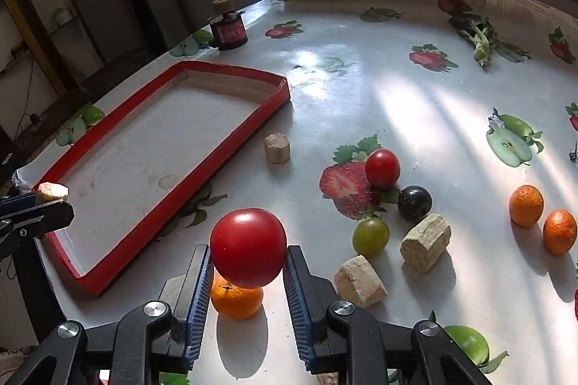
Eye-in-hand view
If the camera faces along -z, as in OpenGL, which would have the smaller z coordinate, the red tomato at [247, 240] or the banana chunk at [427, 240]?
The banana chunk.
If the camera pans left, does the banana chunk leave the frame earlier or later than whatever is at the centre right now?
Earlier.
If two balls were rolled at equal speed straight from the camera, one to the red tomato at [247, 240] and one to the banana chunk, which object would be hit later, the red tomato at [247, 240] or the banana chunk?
The banana chunk.
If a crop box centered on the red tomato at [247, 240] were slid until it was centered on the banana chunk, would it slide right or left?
Right.
